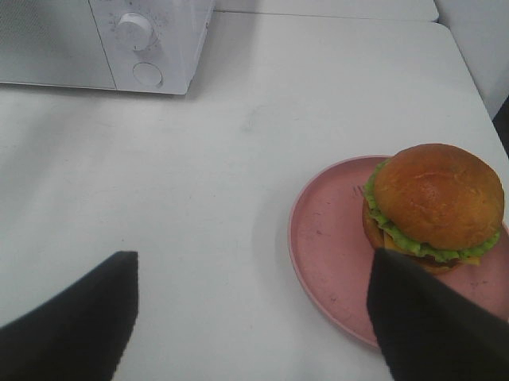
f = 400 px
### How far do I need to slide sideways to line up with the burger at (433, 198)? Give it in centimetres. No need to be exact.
14 cm right

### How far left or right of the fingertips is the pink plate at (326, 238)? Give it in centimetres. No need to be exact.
8 cm right

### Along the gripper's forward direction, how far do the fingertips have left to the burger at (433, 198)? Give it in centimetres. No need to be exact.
17 cm

